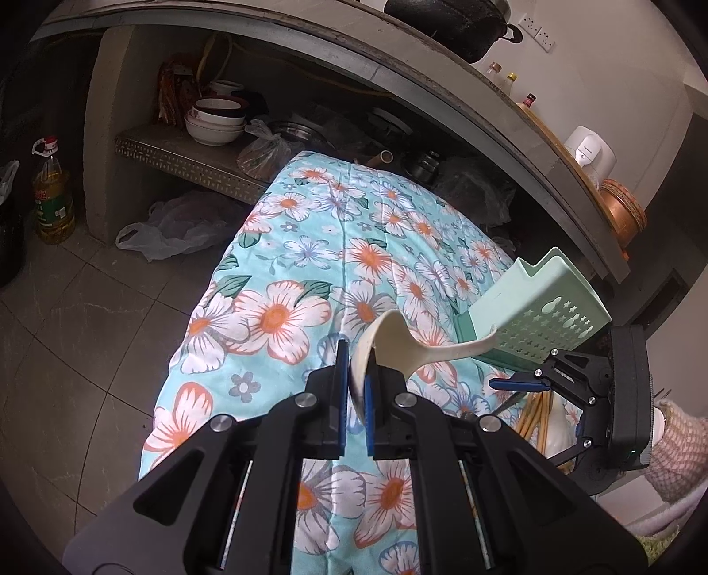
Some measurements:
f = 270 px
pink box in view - False
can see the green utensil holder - True
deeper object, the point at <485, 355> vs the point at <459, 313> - The point at <459, 313>
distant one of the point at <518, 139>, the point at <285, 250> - The point at <518, 139>
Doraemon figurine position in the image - Doraemon figurine not found
